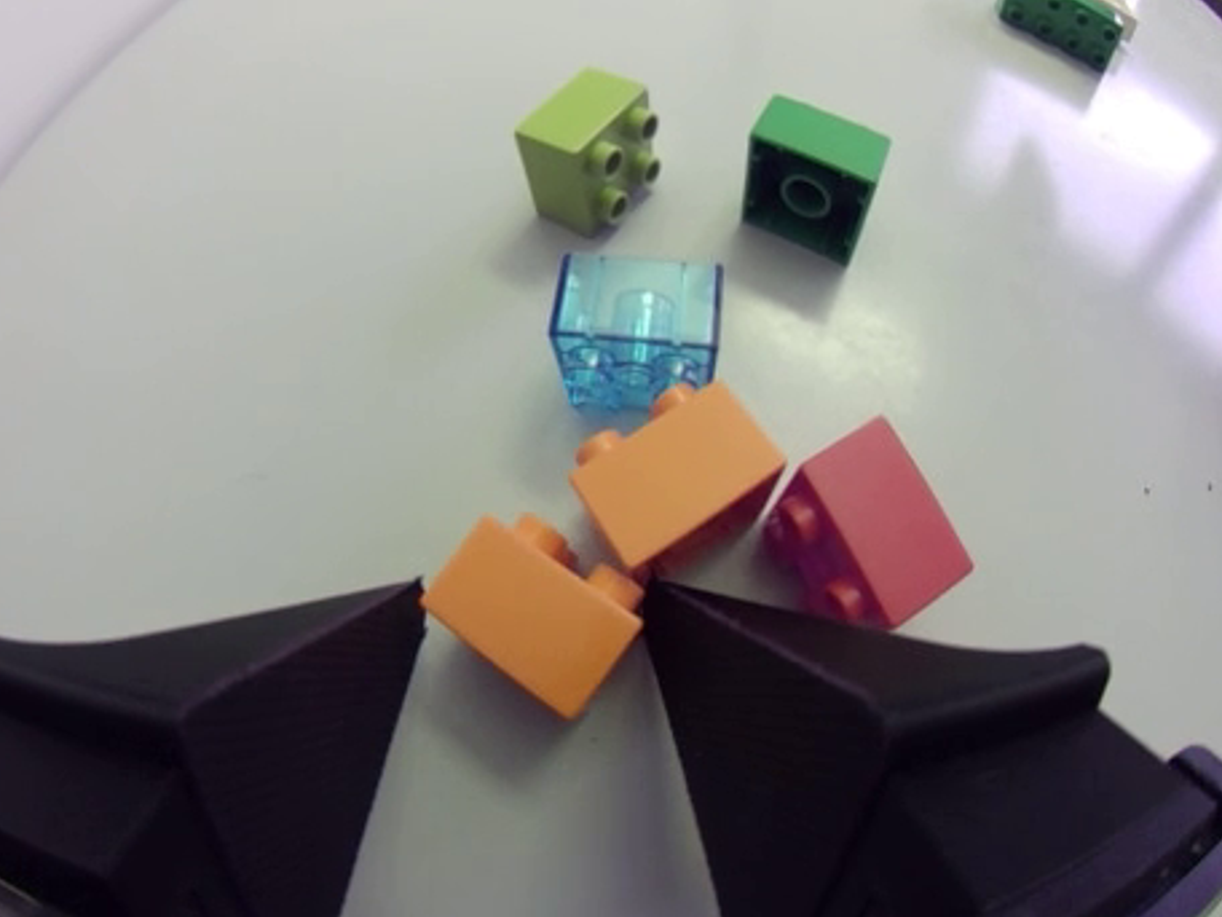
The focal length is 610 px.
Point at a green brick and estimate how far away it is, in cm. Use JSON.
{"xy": [585, 135], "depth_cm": 12.8}
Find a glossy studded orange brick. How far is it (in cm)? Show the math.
Position in the image: (548, 623)
Edges: (461, 546), (615, 662)
Size in pixels = √((615 - 461)² + (662 - 546)²) = 193 px
Actual size ≈ 3.1 cm
Distance from the camera = focal length × actual size / size in pixels = 610 × 3.1 / 193 = 9.8 cm
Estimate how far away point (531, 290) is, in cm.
15.1
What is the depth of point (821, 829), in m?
0.048
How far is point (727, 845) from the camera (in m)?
0.069
